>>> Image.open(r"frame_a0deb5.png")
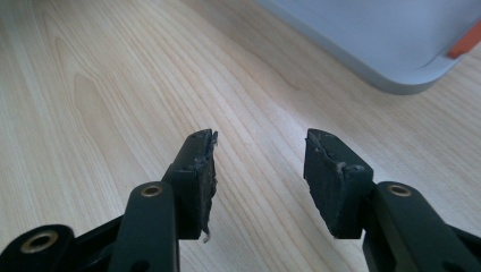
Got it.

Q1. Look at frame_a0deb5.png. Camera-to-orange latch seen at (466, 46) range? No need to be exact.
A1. About 13 centimetres

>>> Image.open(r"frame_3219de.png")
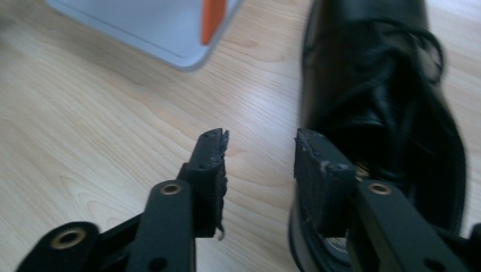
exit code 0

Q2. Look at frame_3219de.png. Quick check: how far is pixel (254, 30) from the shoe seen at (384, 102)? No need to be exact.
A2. About 16 centimetres

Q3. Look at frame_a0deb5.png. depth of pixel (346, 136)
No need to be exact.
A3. About 14 centimetres

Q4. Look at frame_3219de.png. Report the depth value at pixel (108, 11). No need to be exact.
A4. About 28 centimetres

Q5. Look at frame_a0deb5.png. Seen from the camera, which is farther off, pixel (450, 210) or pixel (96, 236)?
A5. Pixel (450, 210)

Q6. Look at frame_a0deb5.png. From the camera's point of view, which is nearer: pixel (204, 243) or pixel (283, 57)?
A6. Pixel (204, 243)

